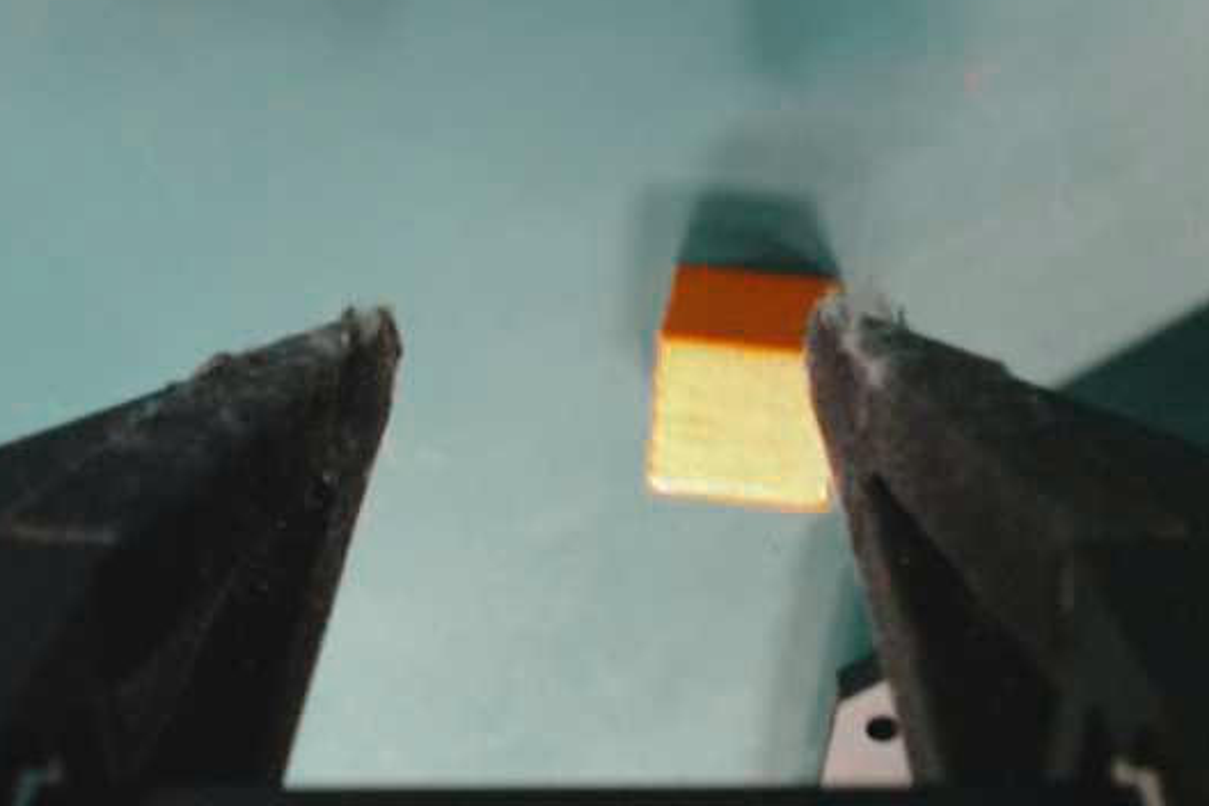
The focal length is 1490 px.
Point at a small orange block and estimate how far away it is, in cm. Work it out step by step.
Position in the image: (733, 429)
Opposite edges: (736, 502), (755, 274)
Size in the image = √((755 − 736)² + (502 − 274)²) = 229 px
Physical size ≈ 3.1 cm
Depth = focal length × physical size ÷ size in the image = 1490 × 3.1 ÷ 229 = 20.2 cm
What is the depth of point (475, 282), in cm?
21.2
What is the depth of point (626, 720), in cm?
23.8
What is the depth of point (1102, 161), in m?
0.196
